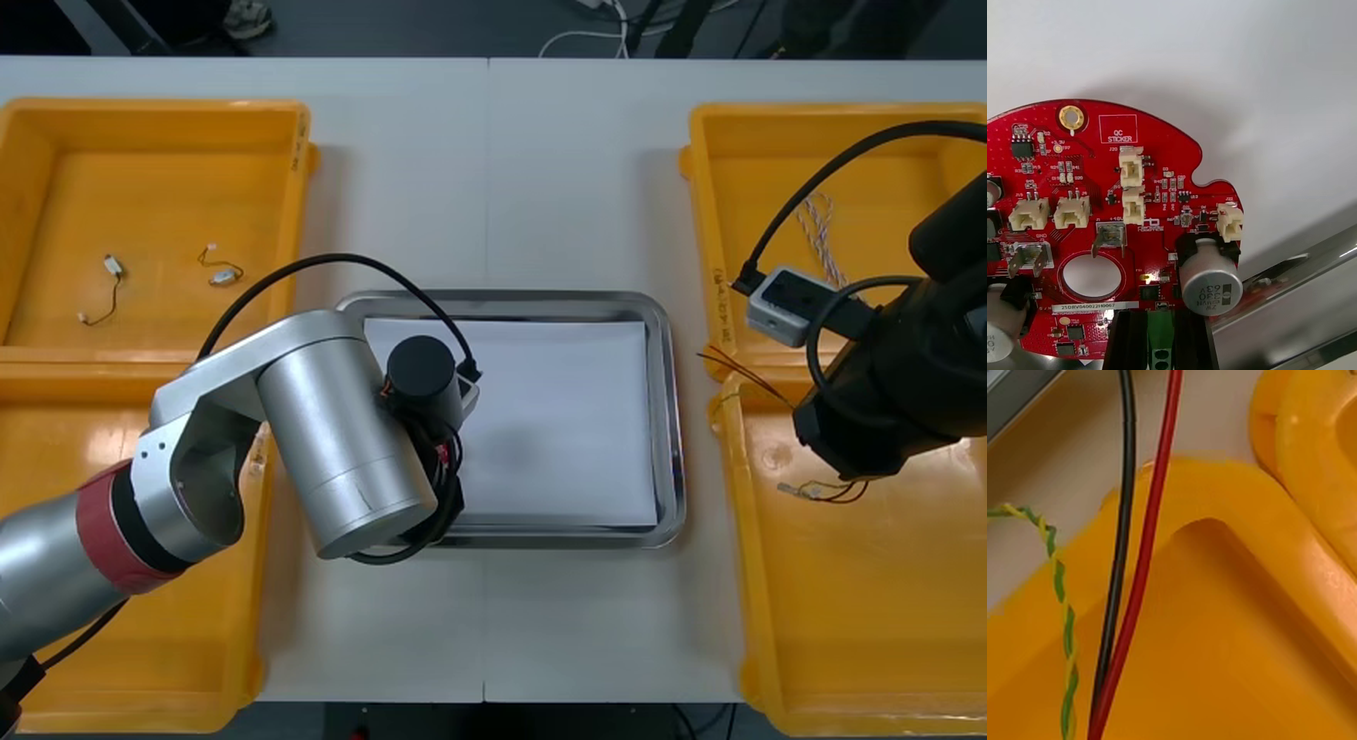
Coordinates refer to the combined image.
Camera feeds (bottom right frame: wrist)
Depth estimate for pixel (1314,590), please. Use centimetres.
Roughly 17.7 centimetres from the viewpoint.

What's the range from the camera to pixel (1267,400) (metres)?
About 0.218 metres.

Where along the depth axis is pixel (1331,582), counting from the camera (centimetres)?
17.7 centimetres.

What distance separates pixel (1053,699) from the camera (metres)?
Somewhere near 0.248 metres.

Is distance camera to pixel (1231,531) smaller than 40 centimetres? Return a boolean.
true

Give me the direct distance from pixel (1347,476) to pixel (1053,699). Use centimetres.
Estimated: 13.5 centimetres.

